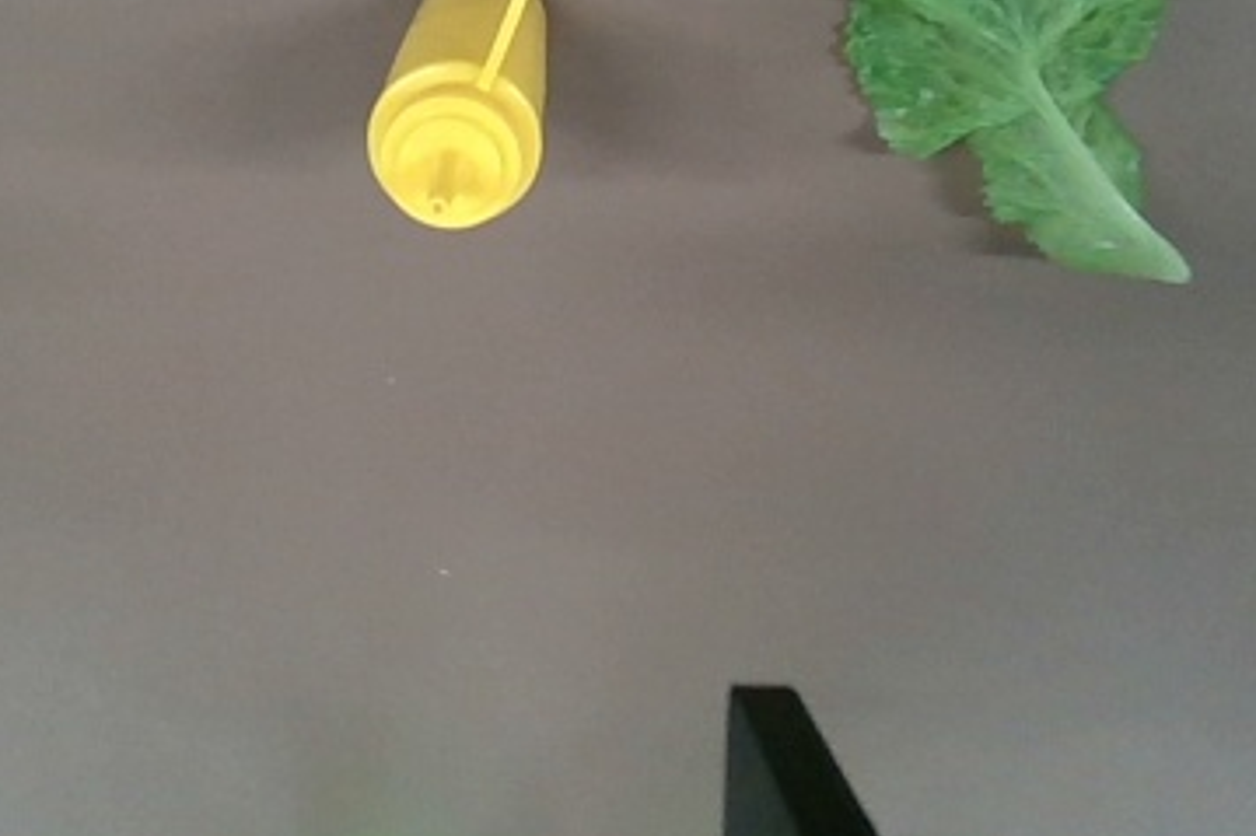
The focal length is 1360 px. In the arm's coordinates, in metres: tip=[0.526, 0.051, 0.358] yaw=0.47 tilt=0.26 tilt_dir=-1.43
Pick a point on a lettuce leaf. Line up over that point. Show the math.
Lettuce leaf: pixel (1019, 26)
Spot straight below the gripper: (448, 175)
Error right in the picture ≈ 0.186 m
Error up in the picture ≈ 0.013 m
Picture right, in the arm's axes = (cos(yaw), sin(yaw)) = (cos(0.47), sin(0.47)) = (0.892, 0.453)
Picture up, in the arm's axes = (-sin(yaw), cos(yaw)) = (-0.453, 0.892)
Move = error right · picture right + error up · picture up = 0.186 · (0.892, 0.453) + 0.013 · (-0.453, 0.892) = (0.160, 0.096) m
New position = tip + move = (0.526, 0.051) + (0.160, 0.096) = (0.686, 0.147) m
Length of the move = √(0.160² + 0.096²) = 0.187 m
Lined up before moving (within 0.02 m)? 0.187 ≥ 0.02, so no
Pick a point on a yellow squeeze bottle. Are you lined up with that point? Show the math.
Yellow squeeze bottle: pixel (460, 96)
Spot straight below the gripper: (448, 175)
Error right in the picture ≈ 0.002 m
Error up in the picture ≈ 0.020 m
Picture right, in the arm's axes = (cos(yaw), sin(yaw)) = (cos(0.47), sin(0.47)) = (0.892, 0.453)
Picture up, in the arm's axes = (-sin(yaw), cos(yaw)) = (-0.453, 0.892)
Move = error right · picture right + error up · picture up = 0.002 · (0.892, 0.453) + 0.020 · (-0.453, 0.892) = (-0.007, 0.019) m
New position = tip + move = (0.526, 0.051) + (-0.007, 0.019) = (0.519, 0.070) m
Length of the move = √((-0.007)² + 0.019²) = 0.02025 m
Lined up (within 0.02 m)? 0.02025 ≥ 0.02, so no
